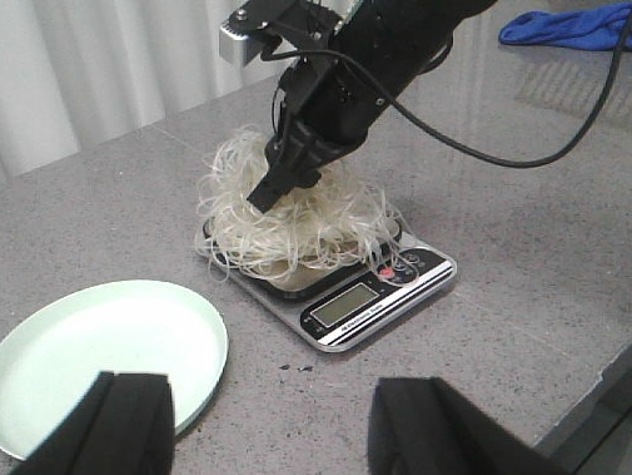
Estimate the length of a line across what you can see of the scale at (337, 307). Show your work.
Real span ≈ 14.9 cm
Edges: (274, 313), (454, 274)
Span in the image = √((454 − 274)² + (313 − 274)²) = 184 px
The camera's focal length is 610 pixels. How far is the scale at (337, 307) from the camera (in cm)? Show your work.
Distance from the camera = focal length × real span / span in the image = 610 × 14.9 / 184 = 49.4 cm
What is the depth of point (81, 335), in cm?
50.5
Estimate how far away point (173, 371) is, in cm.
46.1
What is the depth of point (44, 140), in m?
0.768
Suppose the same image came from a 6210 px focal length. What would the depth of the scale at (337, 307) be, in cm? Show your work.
Distance from the camera = focal length × real span / span in the image = 6210 × 14.9 / 184 = 502.9 cm
